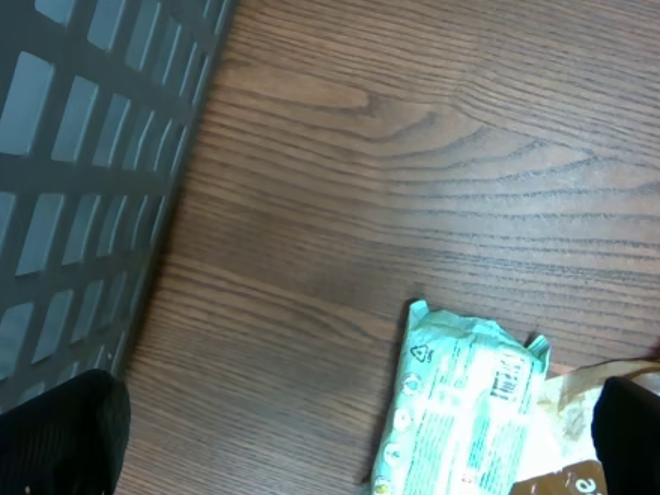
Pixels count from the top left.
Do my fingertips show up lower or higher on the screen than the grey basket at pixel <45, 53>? lower
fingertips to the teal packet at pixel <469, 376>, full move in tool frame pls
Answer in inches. 2.4 right, 4.4 down, 4.9 forward
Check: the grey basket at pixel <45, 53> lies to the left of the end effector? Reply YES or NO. YES
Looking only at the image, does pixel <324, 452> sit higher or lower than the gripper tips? lower
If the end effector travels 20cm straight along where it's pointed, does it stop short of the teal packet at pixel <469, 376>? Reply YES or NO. NO
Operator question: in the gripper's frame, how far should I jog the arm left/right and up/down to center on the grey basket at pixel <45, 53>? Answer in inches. 3.2 left, 2.2 up
